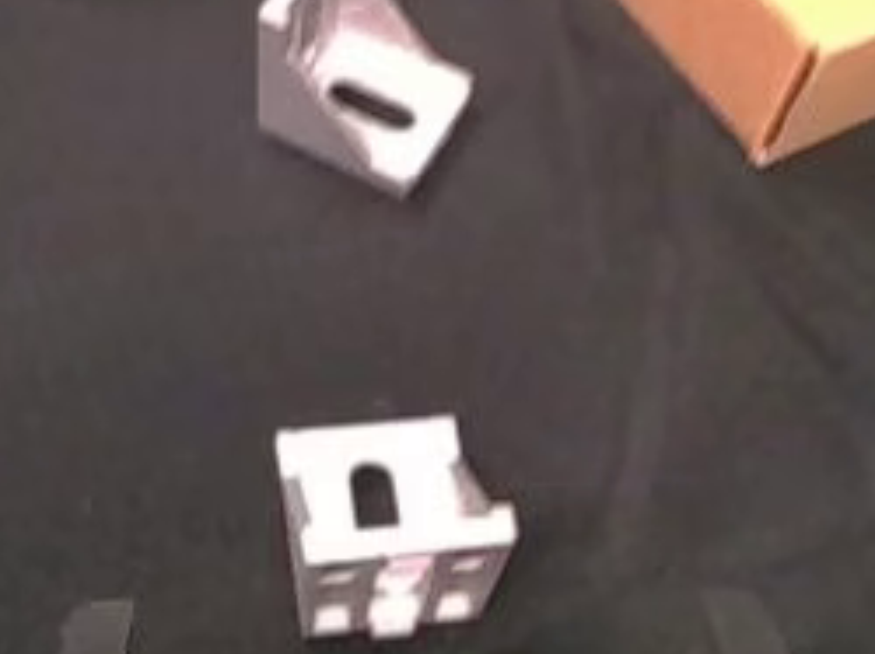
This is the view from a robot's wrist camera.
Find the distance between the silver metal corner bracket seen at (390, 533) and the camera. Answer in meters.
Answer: about 0.224 meters
